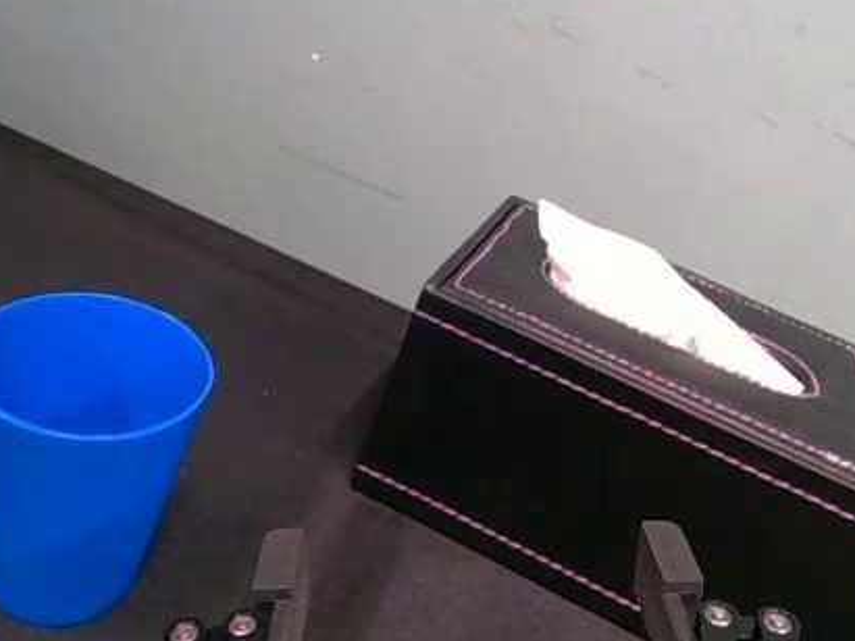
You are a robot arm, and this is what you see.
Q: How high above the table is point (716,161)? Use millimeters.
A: approximately 88 mm
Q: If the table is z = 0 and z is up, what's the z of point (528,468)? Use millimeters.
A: approximately 48 mm
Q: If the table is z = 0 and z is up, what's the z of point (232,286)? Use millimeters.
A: approximately 0 mm
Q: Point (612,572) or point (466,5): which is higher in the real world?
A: point (466,5)
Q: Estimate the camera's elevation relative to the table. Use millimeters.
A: approximately 223 mm
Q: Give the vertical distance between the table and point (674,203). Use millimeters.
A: approximately 47 mm
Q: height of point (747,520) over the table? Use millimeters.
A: approximately 69 mm
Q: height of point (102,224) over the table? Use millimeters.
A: approximately 0 mm
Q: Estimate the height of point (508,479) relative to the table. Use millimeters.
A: approximately 39 mm
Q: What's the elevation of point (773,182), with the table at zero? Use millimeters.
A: approximately 91 mm
